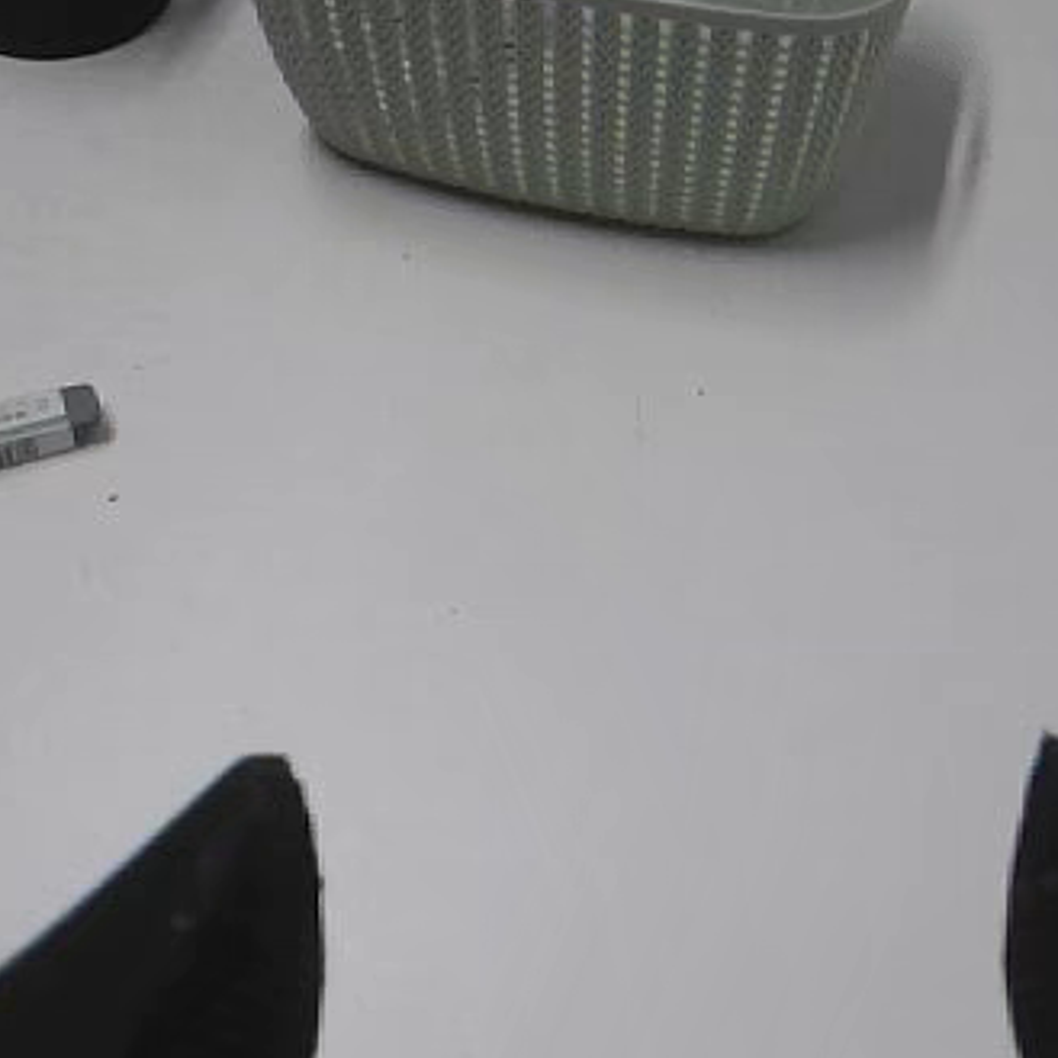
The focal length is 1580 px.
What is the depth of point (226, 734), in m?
0.388
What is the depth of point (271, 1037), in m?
0.107
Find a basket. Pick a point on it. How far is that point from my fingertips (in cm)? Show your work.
Where the fingertips would meet: at (675, 874), depth ≈ 12.1 cm
Basket: at (586, 24), depth ≈ 43.7 cm
Ahead = object depth - fingertip depth = 43.7 - 12.1 = 31.6 cm
Right of the fingertips ≈ -2.8 cm
Down from the fingertips ≈ -16.9 cm
Total distance = √(ahead² + right² + down²) = √(31.6² + (-2.8)² + (-16.9)²) = 35.9 cm
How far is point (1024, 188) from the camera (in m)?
0.532
